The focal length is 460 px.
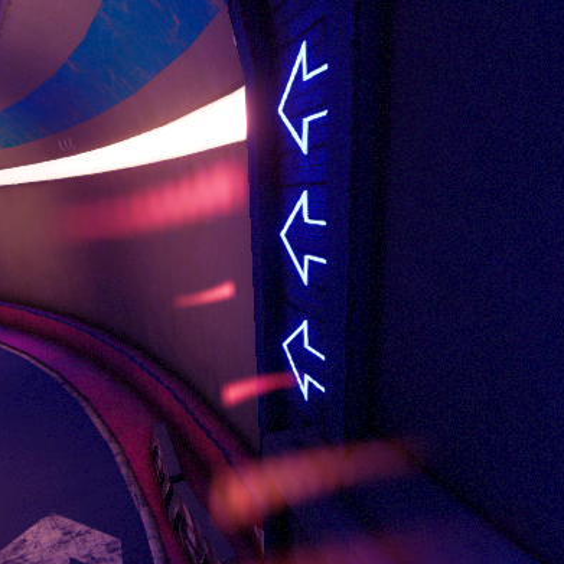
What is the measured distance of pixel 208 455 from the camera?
10754 mm

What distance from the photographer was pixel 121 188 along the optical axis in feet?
50.3

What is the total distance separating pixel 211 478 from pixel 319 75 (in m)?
9.35

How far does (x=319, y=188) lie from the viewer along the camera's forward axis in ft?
16.1

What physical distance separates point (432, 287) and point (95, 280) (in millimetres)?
17713

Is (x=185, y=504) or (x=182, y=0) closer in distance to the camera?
(x=182, y=0)

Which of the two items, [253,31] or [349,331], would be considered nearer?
[349,331]

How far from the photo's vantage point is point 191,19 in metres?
7.61

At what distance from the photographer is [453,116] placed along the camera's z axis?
3262 millimetres

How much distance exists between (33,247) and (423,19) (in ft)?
76.5

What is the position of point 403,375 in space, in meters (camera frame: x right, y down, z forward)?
(0.99, 0.81, 3.94)

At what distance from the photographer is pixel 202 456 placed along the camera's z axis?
36.7 feet

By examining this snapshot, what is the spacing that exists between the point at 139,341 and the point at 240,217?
9.53 m

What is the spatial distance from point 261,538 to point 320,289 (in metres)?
5.54

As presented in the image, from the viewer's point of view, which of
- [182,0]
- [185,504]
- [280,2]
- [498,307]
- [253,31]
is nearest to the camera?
[498,307]

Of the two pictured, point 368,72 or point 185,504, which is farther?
point 185,504

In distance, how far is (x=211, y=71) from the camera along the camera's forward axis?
26.3ft

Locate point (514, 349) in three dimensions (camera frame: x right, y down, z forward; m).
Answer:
(1.37, 0.43, 2.92)

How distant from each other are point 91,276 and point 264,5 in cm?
1594

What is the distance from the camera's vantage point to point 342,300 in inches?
165

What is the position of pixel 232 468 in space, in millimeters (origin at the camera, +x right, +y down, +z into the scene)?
(-1045, 3925, 9239)

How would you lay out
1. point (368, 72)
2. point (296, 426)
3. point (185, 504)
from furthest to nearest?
point (185, 504)
point (296, 426)
point (368, 72)

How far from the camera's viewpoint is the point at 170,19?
8.15 metres
